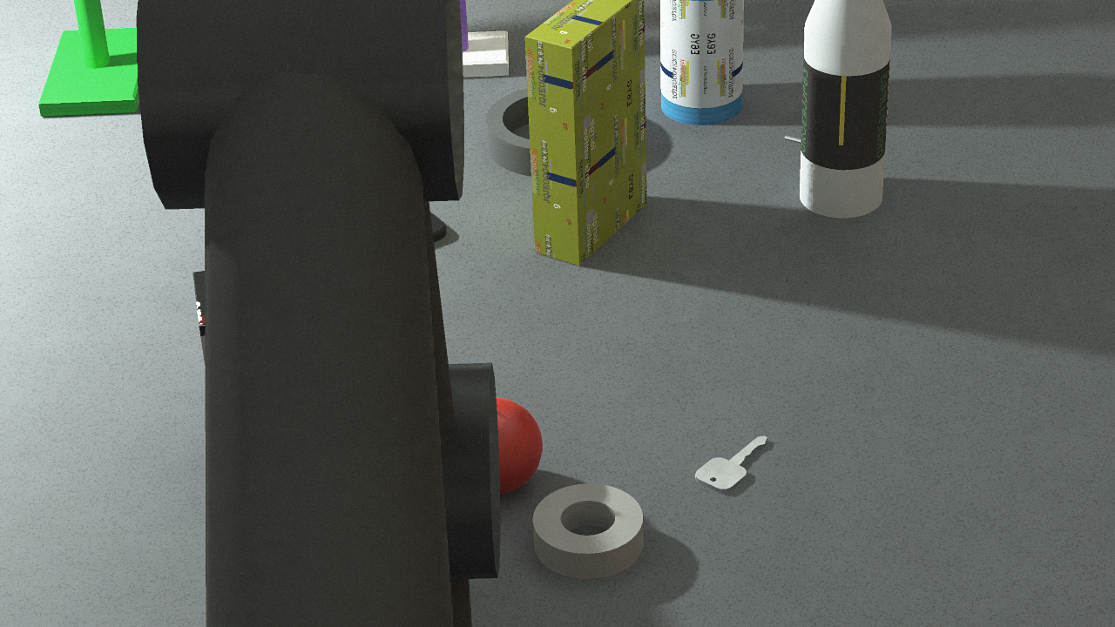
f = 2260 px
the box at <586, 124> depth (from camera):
153 cm
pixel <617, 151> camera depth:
158 cm
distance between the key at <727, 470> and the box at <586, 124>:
28 cm
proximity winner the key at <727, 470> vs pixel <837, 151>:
the key at <727, 470>
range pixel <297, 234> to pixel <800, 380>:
75 cm
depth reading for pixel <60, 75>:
181 cm
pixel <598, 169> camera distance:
157 cm
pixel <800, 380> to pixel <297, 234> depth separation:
70 cm
